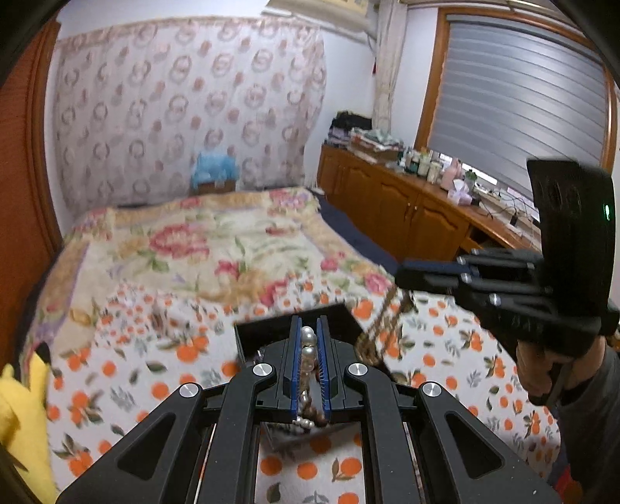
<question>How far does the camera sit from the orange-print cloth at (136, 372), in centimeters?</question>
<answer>20 cm</answer>
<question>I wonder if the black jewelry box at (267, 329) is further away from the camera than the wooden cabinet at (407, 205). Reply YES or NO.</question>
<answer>NO</answer>
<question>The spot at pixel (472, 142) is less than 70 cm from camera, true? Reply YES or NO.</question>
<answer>NO</answer>
